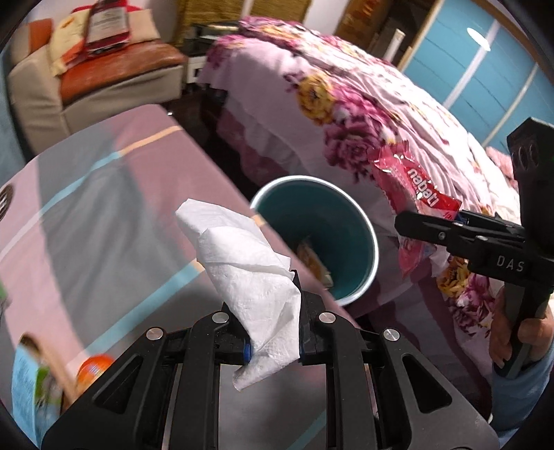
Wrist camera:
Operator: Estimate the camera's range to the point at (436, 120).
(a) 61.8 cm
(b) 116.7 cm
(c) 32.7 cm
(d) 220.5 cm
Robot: (a)
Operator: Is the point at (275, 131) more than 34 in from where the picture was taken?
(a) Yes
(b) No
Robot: (b)
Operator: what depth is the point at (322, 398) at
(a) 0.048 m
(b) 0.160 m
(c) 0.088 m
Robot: (b)
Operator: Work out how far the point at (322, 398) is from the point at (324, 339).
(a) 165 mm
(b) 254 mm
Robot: (a)
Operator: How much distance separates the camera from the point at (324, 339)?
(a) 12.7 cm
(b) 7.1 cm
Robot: (b)
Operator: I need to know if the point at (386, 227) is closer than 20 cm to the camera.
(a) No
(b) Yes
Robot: (a)
